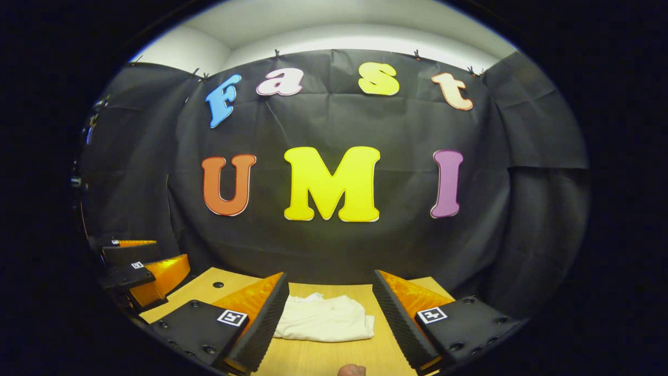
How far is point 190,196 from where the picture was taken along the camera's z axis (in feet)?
2.21

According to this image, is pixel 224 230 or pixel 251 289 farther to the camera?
pixel 224 230

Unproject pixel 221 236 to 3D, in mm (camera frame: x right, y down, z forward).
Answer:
(-544, 257, 688)

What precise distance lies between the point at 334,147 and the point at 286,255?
1.778 feet

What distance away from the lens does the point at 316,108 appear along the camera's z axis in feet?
2.20

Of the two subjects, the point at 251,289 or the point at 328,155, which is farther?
the point at 328,155

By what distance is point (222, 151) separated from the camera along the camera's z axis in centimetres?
67.6

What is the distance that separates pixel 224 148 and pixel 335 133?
0.51 m

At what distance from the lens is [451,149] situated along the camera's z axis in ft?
2.05

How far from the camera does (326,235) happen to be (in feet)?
2.17

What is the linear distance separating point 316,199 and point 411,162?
40.9 centimetres

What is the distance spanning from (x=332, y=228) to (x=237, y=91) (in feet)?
2.92

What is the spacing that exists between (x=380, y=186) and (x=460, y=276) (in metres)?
0.69

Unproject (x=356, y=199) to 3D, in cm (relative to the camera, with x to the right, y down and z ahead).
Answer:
(8.2, 4.8, 64.4)

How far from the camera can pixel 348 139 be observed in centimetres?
65.6

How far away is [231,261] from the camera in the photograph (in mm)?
695

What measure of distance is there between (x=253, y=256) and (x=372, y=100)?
0.95 meters

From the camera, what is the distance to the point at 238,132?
676 mm

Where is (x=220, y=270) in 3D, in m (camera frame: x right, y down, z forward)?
(-0.610, 0.494, 0.691)

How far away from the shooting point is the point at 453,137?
2.043ft
